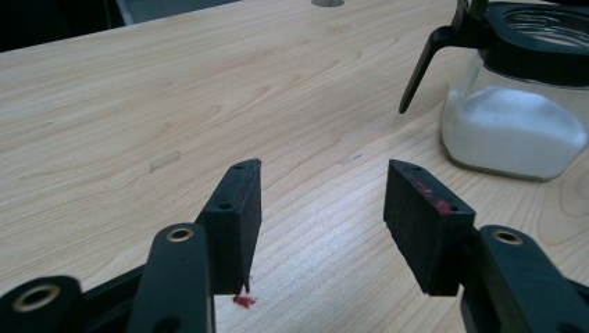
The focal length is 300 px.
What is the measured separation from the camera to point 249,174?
0.305 ft

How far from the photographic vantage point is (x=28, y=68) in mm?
294

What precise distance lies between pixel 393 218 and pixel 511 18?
163 millimetres

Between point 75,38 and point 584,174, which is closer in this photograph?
point 584,174

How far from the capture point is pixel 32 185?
0.615ft

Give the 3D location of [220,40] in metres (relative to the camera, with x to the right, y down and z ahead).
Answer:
(-0.084, -0.143, 0.343)

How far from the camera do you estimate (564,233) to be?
0.162 metres

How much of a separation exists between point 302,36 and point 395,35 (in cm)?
11.1

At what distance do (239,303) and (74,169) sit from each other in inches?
5.81

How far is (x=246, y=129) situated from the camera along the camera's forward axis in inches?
8.95

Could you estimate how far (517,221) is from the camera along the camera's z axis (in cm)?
16.8

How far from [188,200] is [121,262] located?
0.047 metres

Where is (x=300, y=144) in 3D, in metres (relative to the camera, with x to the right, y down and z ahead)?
(0.005, -0.015, 0.215)

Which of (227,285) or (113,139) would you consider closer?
(227,285)

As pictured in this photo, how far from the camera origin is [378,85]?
0.273 m

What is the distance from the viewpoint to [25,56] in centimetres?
31.4

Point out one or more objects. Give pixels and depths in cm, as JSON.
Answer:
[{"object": "jar", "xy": [511, 129], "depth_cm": 17.0}]

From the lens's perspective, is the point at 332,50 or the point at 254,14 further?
the point at 254,14
